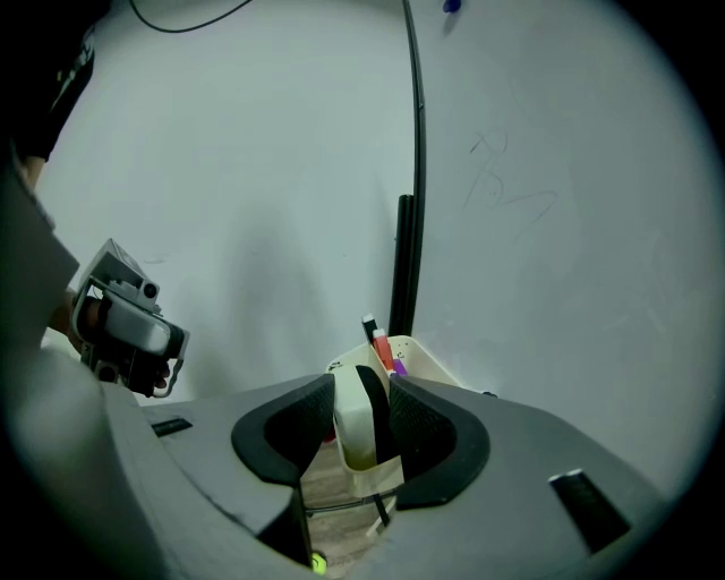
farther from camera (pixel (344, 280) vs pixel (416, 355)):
Pixel (344, 280)
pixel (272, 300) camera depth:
57 cm
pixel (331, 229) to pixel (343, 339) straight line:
45 cm
